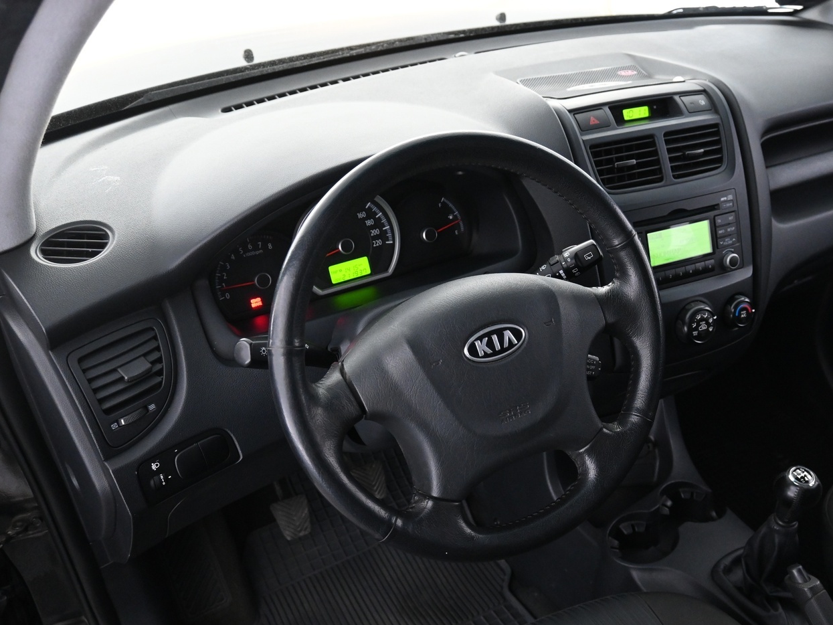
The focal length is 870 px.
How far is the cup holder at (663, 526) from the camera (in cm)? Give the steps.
Edges: (620, 557), (712, 493)
True span ≈ 16.8 cm
Apparent span = √((712 − 620)² + (557 − 493)²) = 112 px
Depth = focal length × true span ÷ apparent span = 870 × 16.8 ÷ 112 = 130.5 cm
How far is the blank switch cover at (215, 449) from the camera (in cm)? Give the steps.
Edges: (209, 436), (221, 463)
True span ≈ 3.1 cm
Apparent span = √((221 − 209)² + (463 − 436)²) = 30 px
Depth = focal length × true span ÷ apparent span = 870 × 3.1 ÷ 30 = 89.9 cm
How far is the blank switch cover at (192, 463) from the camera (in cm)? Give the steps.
Edges: (184, 449), (196, 476)
True span ≈ 3.2 cm
Apparent span = √((196 − 184)² + (476 − 449)²) = 30 px
Depth = focal length × true span ÷ apparent span = 870 × 3.2 ÷ 30 = 92.8 cm
